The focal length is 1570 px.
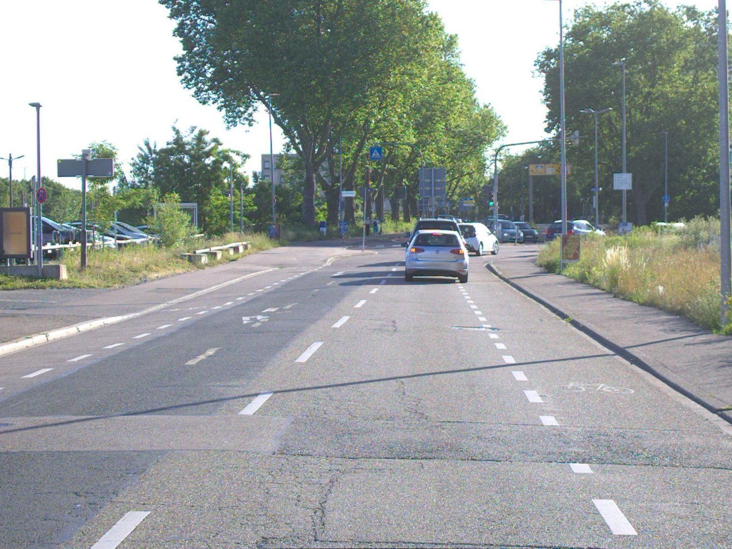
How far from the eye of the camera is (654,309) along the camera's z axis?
25.4 meters

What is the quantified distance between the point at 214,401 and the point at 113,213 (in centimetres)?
4201

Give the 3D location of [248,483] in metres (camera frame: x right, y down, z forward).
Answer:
(-0.68, 1.20, 9.07)

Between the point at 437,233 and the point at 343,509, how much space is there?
34.7 meters

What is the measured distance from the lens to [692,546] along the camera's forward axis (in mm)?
7545

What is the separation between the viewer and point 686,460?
10.3 metres

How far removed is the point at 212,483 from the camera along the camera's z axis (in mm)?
8971

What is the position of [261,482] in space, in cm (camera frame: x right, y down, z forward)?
(-60, 120, 909)

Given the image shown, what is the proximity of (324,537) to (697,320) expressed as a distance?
1610 centimetres

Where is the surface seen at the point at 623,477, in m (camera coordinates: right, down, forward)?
(1.56, 1.22, 9.51)

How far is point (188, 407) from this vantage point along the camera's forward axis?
12645 mm

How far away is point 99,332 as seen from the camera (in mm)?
21978

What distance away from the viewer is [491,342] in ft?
63.6

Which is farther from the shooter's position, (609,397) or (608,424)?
(609,397)

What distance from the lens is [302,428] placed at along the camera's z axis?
37.4ft

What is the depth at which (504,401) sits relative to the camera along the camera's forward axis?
43.6 ft

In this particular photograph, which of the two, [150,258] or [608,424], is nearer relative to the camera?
[608,424]

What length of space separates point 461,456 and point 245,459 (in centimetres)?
142

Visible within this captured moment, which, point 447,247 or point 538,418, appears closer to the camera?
point 538,418

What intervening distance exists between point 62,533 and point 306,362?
8.52 meters

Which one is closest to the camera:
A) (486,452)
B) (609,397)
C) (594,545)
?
(594,545)

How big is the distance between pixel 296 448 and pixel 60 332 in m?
12.9

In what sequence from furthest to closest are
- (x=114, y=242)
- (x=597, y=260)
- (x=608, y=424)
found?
(x=114, y=242)
(x=597, y=260)
(x=608, y=424)
